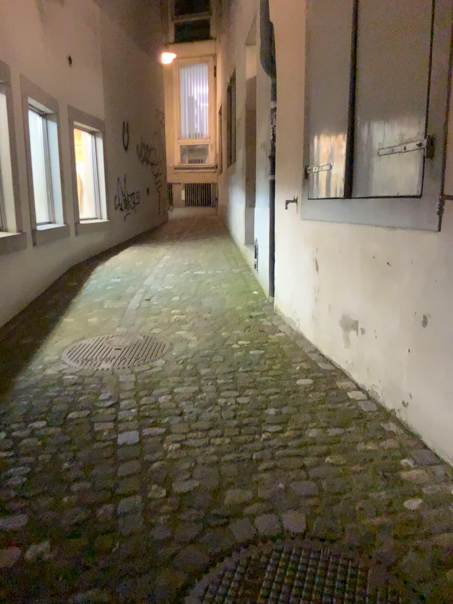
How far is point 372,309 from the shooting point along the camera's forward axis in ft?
8.16

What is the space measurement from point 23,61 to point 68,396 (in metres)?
3.50

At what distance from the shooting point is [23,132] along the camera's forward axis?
413 cm

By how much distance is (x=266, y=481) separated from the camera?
6.29 ft

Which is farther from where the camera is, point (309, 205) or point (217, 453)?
point (309, 205)

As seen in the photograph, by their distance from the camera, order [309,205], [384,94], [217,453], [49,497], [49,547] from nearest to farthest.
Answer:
[49,547] < [49,497] < [217,453] < [384,94] < [309,205]

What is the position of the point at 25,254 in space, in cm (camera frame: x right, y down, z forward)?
(-168, -34, 422)

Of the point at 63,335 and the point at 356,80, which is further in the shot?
the point at 63,335

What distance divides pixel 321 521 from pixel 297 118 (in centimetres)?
258

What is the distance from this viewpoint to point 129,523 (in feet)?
5.64

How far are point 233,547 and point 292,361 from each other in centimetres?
156

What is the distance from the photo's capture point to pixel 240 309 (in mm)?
4133

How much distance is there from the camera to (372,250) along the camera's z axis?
8.02 ft

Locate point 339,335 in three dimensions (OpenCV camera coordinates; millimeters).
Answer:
(665, 231, 2914)

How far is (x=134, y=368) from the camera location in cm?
300

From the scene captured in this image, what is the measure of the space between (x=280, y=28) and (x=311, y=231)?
5.23 ft

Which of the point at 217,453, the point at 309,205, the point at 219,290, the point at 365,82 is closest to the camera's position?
the point at 217,453

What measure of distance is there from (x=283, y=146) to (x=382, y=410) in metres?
2.19

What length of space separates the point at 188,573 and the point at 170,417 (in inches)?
37.2

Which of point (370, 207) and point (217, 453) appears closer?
point (217, 453)

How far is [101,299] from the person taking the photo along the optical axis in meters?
4.44

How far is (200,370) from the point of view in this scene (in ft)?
9.69

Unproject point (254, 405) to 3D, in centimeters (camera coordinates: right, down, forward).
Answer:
(15, 55, 251)
